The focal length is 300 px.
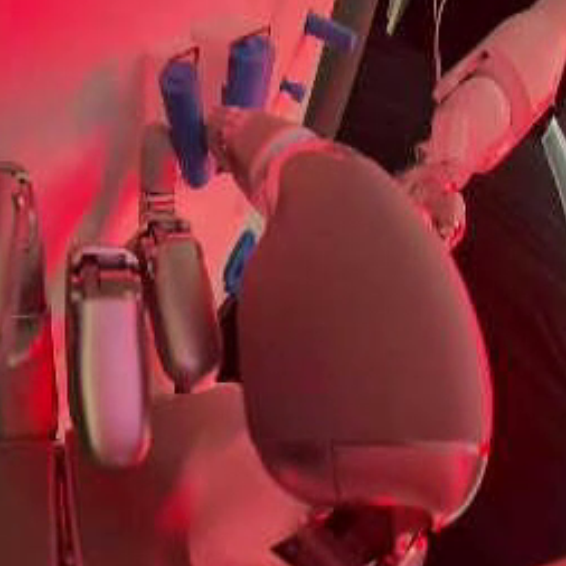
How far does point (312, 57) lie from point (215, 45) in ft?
0.69

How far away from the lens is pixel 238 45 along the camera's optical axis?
0.12 m

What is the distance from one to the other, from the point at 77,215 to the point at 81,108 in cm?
3.8

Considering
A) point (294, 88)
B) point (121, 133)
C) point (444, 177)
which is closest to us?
point (121, 133)

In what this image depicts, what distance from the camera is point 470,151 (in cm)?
30.6

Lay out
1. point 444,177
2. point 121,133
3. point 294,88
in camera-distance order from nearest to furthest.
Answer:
point 121,133 → point 294,88 → point 444,177

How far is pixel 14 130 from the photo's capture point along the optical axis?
0.198 feet

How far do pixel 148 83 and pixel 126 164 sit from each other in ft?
0.10

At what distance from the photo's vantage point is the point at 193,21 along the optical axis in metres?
0.11

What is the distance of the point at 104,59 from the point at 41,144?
0.03 m

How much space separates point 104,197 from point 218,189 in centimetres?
11.7

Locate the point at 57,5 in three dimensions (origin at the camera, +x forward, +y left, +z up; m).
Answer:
(0.053, 0.063, 0.063)

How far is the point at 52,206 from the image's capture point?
88mm

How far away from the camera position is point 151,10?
0.09m

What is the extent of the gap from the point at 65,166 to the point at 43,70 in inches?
1.26

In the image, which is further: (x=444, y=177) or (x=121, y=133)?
(x=444, y=177)

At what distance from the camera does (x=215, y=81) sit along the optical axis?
127mm

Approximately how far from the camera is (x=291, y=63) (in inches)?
9.25

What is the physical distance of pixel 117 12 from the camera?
74 millimetres

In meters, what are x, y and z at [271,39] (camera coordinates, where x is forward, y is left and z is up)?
(0.181, 0.003, 0.135)

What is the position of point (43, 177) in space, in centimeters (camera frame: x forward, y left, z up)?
(7.9, 8.2, 2.7)

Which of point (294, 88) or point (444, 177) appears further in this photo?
point (444, 177)
